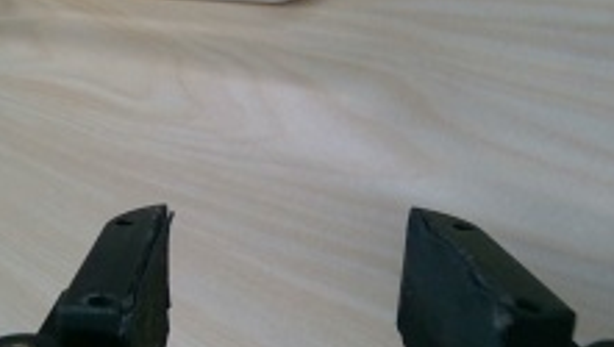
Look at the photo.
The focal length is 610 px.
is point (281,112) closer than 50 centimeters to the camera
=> yes
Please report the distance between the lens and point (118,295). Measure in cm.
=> around 7.0 centimeters
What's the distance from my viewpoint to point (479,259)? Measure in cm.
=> around 8.3 centimeters
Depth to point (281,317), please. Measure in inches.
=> around 7.7 inches
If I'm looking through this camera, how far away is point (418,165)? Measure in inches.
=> around 7.8 inches
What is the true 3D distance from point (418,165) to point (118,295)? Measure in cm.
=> around 14.2 centimeters
